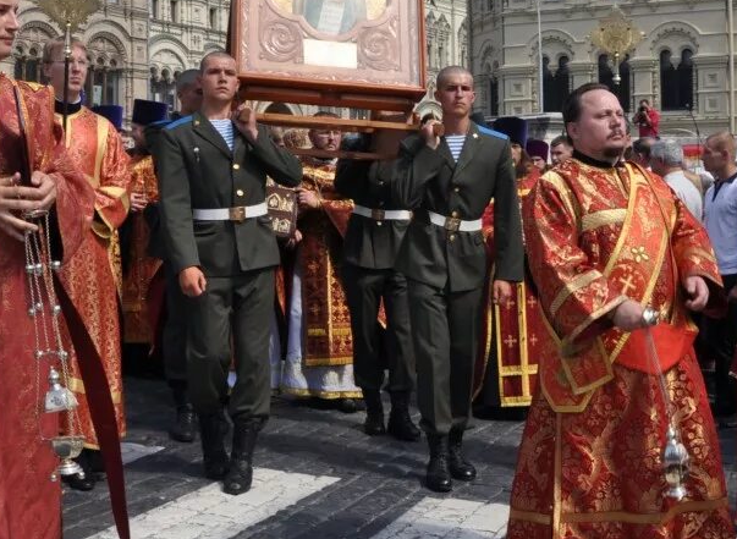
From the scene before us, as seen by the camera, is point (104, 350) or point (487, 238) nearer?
point (104, 350)

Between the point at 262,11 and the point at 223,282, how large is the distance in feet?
4.80

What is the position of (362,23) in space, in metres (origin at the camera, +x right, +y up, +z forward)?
(-0.03, 1.31, 6.48)

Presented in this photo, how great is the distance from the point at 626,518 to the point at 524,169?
583cm

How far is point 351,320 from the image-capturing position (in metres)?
8.42

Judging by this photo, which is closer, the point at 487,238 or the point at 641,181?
the point at 641,181

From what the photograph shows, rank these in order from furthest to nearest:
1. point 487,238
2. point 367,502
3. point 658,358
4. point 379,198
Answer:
point 487,238 → point 379,198 → point 367,502 → point 658,358

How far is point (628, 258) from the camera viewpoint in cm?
474

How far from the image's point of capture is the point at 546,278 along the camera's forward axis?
475 centimetres

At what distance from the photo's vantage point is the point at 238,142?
6821 mm

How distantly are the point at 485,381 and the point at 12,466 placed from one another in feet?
18.0

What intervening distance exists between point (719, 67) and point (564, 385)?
152 feet

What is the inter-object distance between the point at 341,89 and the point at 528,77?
1838 inches

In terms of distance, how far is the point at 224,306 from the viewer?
21.9 ft

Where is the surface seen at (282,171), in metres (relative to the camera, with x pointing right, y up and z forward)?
(-0.47, 0.55, 6.82)

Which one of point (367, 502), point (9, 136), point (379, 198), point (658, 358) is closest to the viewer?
point (9, 136)

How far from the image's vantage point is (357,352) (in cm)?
805

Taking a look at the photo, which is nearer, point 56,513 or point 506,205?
point 56,513

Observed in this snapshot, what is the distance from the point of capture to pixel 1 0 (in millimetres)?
3968

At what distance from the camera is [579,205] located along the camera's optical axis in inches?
190

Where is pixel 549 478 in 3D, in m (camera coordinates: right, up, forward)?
(0.71, -0.82, 4.80)

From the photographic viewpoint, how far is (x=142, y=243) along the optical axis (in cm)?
966

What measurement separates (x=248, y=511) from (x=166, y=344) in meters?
1.94
